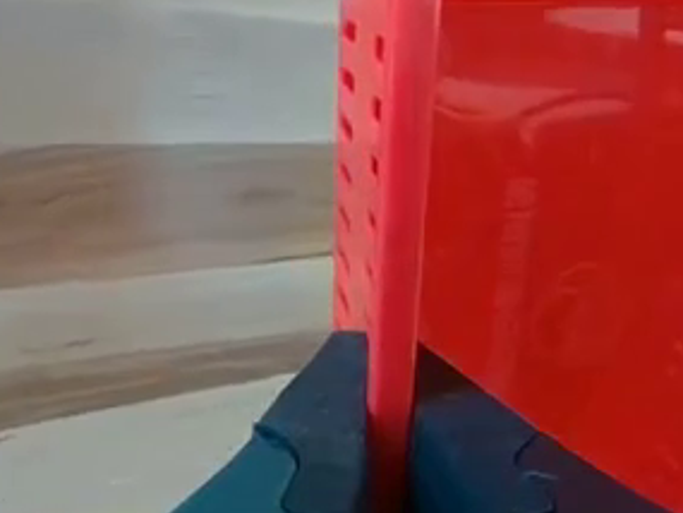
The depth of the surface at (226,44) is 10.5in.
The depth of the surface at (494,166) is 6.5in.
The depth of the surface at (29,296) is 9.4in.
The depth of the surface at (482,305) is 6.8in.
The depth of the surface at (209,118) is 10.5in.
